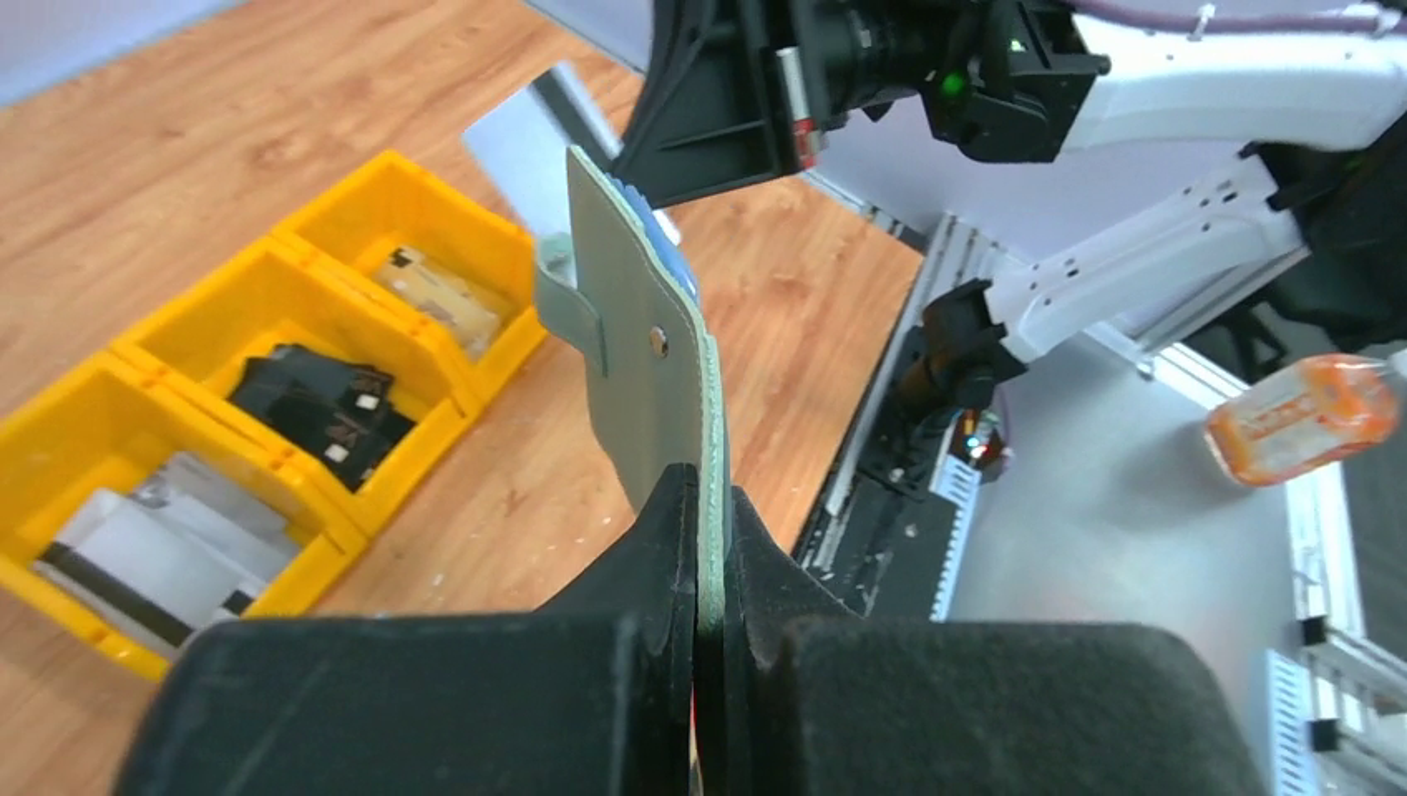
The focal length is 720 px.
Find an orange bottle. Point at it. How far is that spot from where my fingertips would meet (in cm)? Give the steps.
Where the fingertips would meet: pixel (712, 494), depth ≈ 14.9 cm
Orange bottle: pixel (1321, 410), depth ≈ 70.5 cm
Ahead = object depth − fingertip depth = 70.5 − 14.9 = 55.6 cm
Right of the fingertips ≈ 60.4 cm
Down from the fingertips ≈ -1.4 cm
Total distance = √(ahead² + right² + down²) = √(55.6² + 60.4² + (-1.4)²) = 82.1 cm
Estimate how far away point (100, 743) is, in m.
0.38
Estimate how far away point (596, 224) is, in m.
0.18
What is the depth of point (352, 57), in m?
0.69
